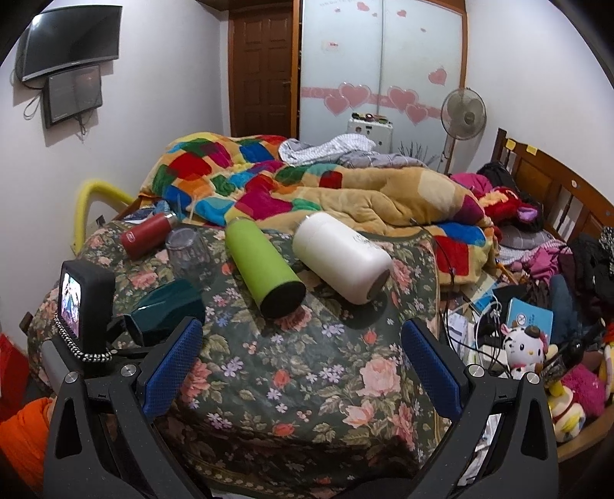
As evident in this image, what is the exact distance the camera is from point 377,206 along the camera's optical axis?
0.65m

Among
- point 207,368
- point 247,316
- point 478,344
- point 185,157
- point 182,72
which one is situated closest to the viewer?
point 207,368

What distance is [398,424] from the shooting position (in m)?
0.20

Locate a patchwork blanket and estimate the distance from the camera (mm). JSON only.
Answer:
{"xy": [268, 180], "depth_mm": 775}

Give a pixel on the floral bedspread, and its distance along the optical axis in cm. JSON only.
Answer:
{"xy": [288, 365], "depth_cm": 25.9}

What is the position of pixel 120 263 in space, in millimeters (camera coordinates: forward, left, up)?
(387, 367, -21)

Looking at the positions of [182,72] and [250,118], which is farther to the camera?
[250,118]

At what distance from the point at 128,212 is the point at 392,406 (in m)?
1.02

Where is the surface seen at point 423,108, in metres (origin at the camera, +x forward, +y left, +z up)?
(1.608, -1.103, 1.292)

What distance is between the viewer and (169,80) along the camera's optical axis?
4.559 ft

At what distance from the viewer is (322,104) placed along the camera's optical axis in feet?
5.91

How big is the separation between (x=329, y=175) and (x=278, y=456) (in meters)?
0.80

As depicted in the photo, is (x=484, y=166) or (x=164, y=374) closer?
(x=164, y=374)

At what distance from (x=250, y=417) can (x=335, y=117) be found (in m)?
2.19

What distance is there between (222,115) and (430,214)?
9.203 ft

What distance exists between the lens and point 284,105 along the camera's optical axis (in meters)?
2.34

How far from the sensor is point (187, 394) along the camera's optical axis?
0.22 m

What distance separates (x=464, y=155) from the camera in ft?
5.18

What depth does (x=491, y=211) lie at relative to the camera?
2.316ft
